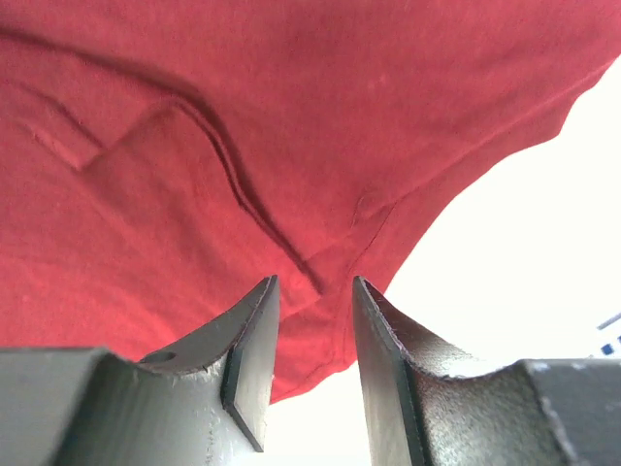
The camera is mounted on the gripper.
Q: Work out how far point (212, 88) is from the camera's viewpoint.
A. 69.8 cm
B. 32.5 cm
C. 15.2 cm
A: C
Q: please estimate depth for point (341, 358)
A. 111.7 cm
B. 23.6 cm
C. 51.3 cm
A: B
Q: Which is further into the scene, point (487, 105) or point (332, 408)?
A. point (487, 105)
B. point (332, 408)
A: B
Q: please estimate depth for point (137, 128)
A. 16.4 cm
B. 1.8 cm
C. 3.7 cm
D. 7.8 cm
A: A
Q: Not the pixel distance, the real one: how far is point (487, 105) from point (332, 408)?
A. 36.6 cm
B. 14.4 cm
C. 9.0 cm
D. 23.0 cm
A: D
